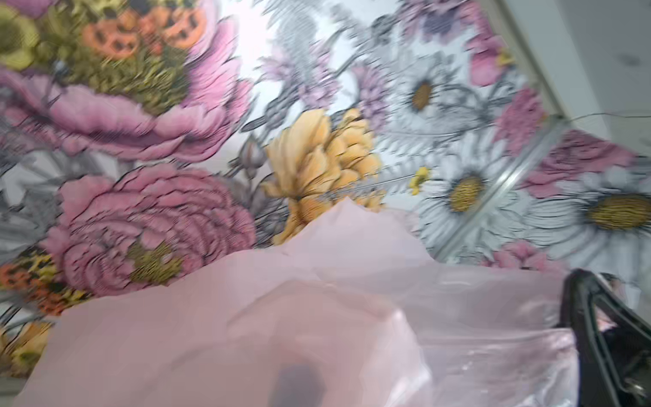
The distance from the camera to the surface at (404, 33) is 50.5 cm.
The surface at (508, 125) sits 75.6 cm from the camera.
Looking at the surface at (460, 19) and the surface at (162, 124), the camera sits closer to the surface at (162, 124).
